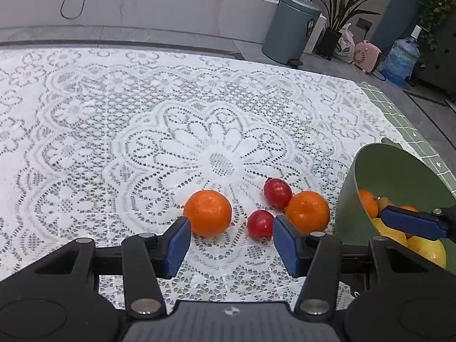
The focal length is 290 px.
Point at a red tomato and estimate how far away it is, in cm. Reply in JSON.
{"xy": [260, 221], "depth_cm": 27.2}
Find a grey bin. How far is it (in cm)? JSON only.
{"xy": [295, 17], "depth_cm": 149.3}
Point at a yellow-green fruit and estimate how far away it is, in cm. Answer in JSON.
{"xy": [432, 250], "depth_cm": 25.3}
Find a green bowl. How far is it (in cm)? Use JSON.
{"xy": [383, 169], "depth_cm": 34.5}
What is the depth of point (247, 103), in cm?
45.6
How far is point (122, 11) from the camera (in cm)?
140.7
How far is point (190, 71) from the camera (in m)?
0.478
